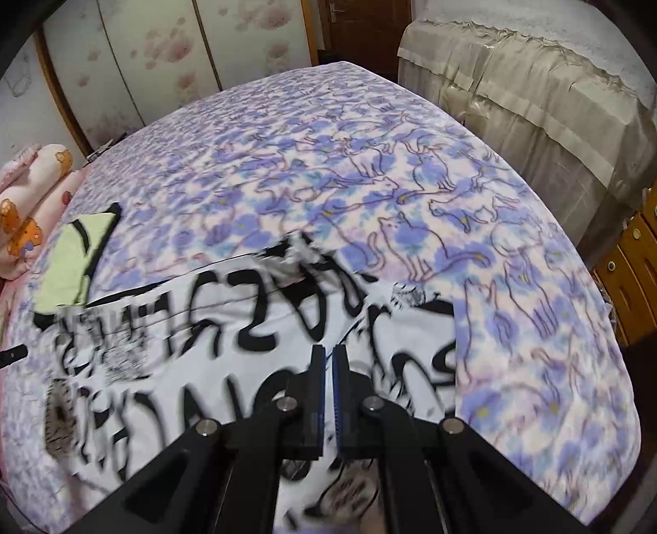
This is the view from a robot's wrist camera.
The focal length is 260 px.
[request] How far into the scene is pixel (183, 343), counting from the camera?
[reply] 22.9 centimetres
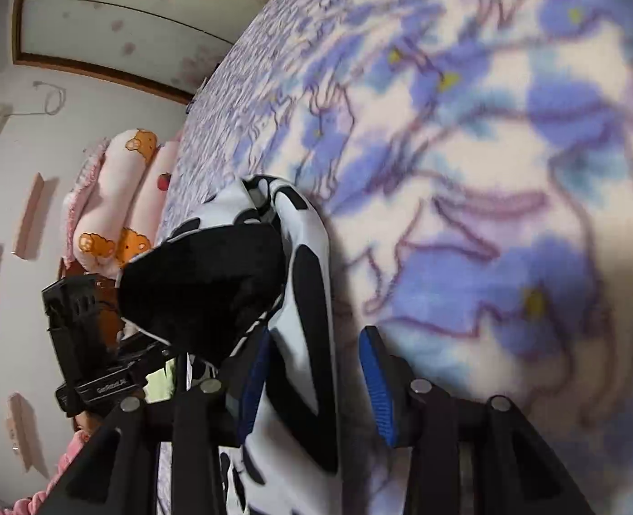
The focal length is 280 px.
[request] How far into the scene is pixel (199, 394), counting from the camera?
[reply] 7.3 centimetres
